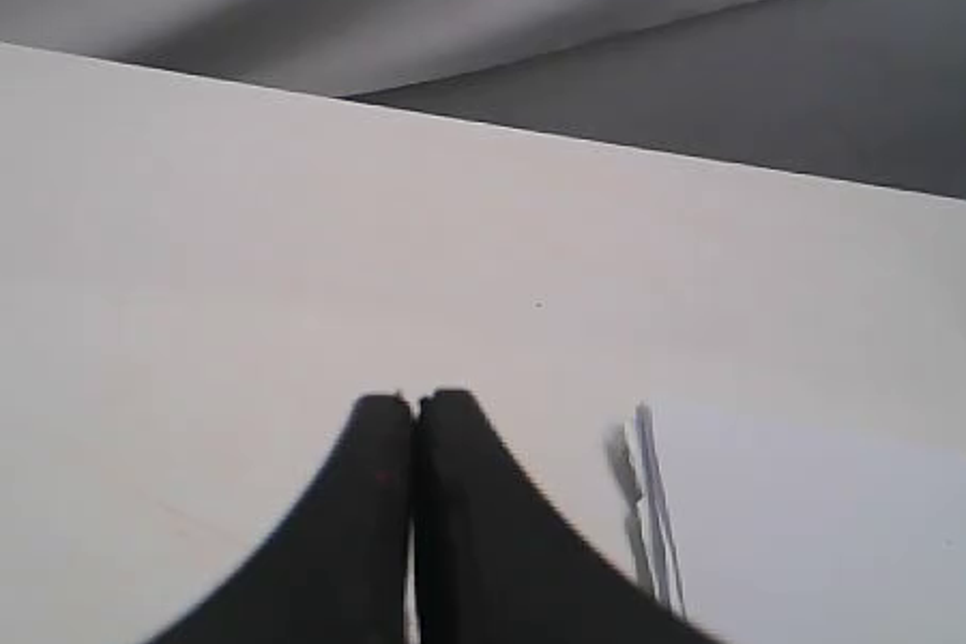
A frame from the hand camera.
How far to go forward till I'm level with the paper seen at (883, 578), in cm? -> 21.4 centimeters
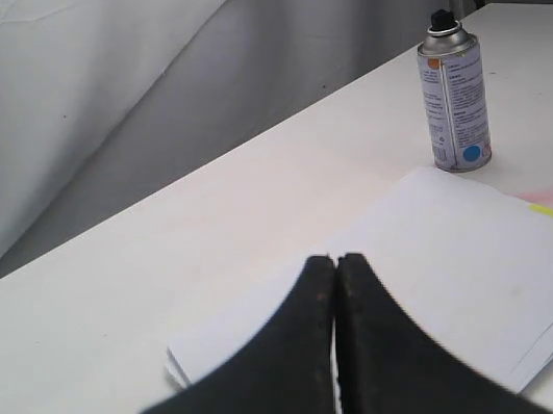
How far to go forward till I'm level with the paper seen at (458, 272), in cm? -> 25.8 centimeters
